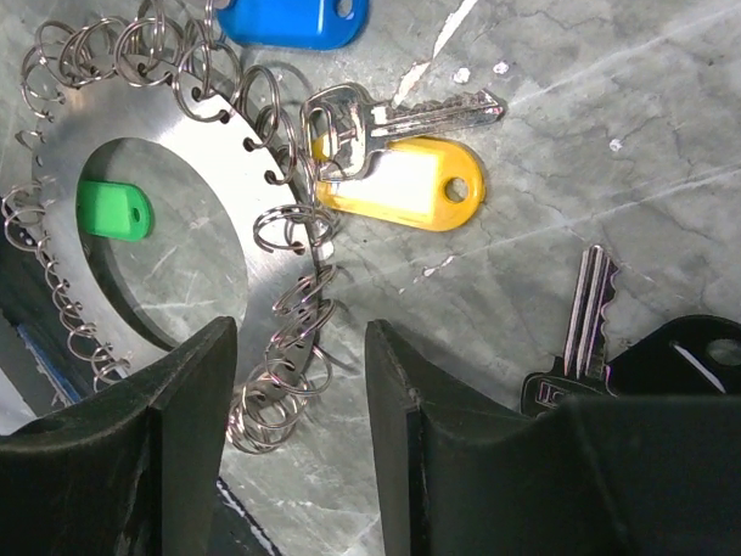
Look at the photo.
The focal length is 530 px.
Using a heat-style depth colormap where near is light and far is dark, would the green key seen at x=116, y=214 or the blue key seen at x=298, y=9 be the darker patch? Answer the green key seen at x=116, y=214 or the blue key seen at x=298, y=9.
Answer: the green key
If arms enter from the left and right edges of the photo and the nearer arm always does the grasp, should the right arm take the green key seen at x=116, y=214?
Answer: no
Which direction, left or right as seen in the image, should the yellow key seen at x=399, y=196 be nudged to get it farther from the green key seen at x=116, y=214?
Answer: right
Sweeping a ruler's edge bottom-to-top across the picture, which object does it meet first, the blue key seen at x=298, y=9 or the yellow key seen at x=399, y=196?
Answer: the yellow key
